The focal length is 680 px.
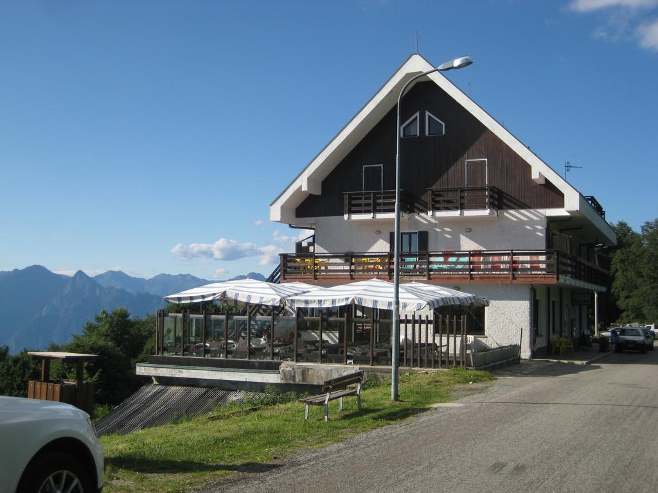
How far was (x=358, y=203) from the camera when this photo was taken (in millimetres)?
31734

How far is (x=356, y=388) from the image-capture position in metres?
14.4

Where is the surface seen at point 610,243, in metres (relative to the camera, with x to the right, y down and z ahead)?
(17.05, -0.17, 40.97)

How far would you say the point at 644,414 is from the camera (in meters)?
12.7

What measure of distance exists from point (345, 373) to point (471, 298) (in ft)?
19.1

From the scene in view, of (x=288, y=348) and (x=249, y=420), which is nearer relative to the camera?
(x=249, y=420)

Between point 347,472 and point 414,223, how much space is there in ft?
78.6

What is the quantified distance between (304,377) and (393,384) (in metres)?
6.37

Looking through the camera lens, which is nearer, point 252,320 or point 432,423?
point 432,423

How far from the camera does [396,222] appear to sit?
15.3m

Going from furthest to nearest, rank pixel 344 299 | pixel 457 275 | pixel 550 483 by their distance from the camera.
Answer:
pixel 457 275, pixel 344 299, pixel 550 483

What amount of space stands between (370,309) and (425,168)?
839 centimetres

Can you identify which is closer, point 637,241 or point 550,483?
point 550,483

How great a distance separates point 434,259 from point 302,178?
744 cm

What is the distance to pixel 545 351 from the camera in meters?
29.9

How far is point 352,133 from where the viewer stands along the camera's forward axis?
105ft

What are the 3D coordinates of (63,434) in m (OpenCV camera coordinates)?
(-2.21, 1.57, 5.63)

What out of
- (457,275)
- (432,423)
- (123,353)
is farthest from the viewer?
(123,353)

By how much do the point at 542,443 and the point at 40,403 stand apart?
6.96 metres

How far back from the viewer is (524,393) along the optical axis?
1581cm

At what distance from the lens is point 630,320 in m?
65.4

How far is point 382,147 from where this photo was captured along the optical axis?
32.6m

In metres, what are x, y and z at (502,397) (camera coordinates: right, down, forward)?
(3.90, 3.39, 15.25)
